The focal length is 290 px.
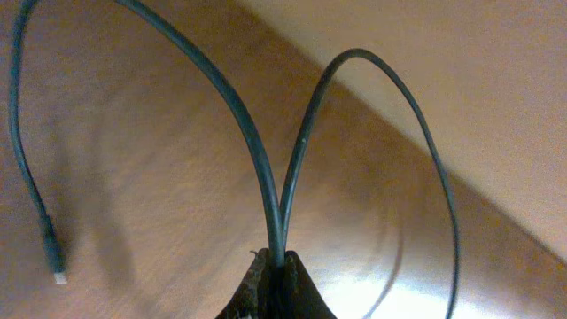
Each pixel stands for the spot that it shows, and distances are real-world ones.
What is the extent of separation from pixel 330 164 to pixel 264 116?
0.07m

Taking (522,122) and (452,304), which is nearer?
(522,122)

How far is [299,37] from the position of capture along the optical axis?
10.24 inches

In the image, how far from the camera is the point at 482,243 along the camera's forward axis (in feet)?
0.85

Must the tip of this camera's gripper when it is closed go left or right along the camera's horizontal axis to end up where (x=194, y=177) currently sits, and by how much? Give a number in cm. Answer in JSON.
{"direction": "left", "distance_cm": 6.3}

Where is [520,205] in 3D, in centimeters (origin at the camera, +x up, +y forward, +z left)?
(-4.1, 25.2, -21.2)

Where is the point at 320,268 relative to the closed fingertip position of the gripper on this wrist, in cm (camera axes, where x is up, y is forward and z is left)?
(-4.8, 12.3, -3.0)

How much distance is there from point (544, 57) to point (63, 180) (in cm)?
30.2

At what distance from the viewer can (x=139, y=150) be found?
207 mm

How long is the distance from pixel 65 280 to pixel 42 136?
0.10m

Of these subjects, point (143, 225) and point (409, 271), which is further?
point (409, 271)

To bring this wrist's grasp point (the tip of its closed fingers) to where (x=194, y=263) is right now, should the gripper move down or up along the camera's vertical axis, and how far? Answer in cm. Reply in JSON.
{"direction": "down", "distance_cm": 3.7}

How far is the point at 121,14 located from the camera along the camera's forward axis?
0.758 ft

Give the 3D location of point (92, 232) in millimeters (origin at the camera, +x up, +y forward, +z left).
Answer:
(-48, 186, 123)

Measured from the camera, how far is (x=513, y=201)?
0.26 m

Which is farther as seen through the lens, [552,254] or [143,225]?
[552,254]

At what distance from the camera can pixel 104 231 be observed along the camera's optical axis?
18.8 cm

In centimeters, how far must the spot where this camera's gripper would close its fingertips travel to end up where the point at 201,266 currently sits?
12.2

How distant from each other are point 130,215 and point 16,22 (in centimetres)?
16.7

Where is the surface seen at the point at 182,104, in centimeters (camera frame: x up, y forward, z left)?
(4.2, 22.4, 7.6)

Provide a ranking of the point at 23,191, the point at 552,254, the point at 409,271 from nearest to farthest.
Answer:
the point at 23,191 → the point at 409,271 → the point at 552,254

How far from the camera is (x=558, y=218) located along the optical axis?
0.780 ft

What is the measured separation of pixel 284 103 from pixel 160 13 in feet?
0.42

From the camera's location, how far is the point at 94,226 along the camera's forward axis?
0.615 feet

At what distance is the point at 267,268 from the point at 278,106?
0.18 m

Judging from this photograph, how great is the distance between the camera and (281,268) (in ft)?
0.26

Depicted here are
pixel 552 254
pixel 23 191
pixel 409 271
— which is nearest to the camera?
pixel 23 191
